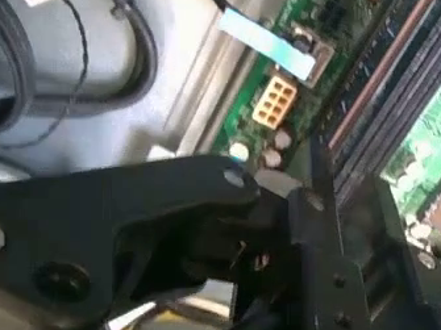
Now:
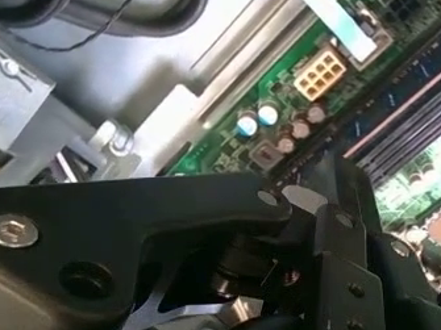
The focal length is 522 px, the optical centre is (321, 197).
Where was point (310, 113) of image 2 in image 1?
[276, 140]
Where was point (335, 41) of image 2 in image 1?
[278, 66]
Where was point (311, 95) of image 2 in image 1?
[272, 123]
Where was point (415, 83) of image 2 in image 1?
[359, 85]
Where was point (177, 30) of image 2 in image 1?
[139, 97]
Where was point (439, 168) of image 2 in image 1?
[422, 159]
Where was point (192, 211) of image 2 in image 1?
on the gripper
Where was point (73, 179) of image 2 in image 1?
hidden
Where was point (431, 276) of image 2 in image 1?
out of view
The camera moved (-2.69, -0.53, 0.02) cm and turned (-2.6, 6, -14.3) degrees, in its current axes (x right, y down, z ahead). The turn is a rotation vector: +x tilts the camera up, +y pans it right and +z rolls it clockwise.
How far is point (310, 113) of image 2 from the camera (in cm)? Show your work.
Match in image 1: (276, 140)
Lens distortion: small
With the camera's turn undone = (276, 140) rotated by (2.6, -6, 14.3) degrees = (239, 99)
Parallax in x = 239 - 310 = -71 px
Pixels from centre = 239 - 321 = -82 px
Depth = (focal length * move right - pixels from centre * move ahead) / parallax = (522 * (-2.69) - (-82) * 0.02) / (-71) = (-1404.18 - (-1.64)) / (-71) = -1402.54 / (-71) = 19.8 cm
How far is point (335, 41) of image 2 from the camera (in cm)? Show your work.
Match in image 1: (278, 66)
Lens distortion: small
With the camera's turn undone = (278, 66) rotated by (2.6, -6, 14.3) degrees = (260, 26)
Parallax in x = 260 - 335 = -75 px
Pixels from centre = 260 - 321 = -61 px
Depth = (focal length * move right - pixels from centre * move ahead) / parallax = (522 * (-2.69) - (-61) * 0.02) / (-75) = (-1404.18 - (-1.22)) / (-75) = -1402.96 / (-75) = 18.7 cm
